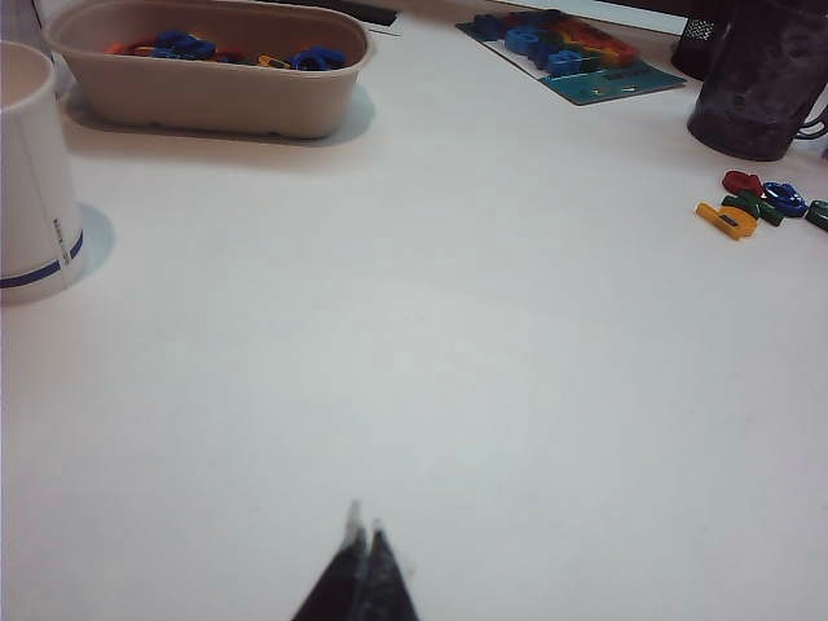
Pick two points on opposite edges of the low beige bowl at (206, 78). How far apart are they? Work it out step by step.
Physical span ≈ 15.9 cm
Opposite edges: (57, 53), (357, 76)
Apparent span = √((357 - 57)² + (76 - 53)²) = 301 px
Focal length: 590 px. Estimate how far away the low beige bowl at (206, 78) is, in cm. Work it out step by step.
Depth = focal length · physical span / apparent span = 590 · 15.9 / 301 = 31.2 cm
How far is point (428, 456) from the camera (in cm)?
21.3
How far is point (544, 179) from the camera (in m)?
0.368
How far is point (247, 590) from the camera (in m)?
0.173
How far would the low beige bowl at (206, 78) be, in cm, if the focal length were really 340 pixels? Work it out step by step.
Depth = focal length · physical span / apparent span = 340 · 15.9 / 301 = 18.0 cm
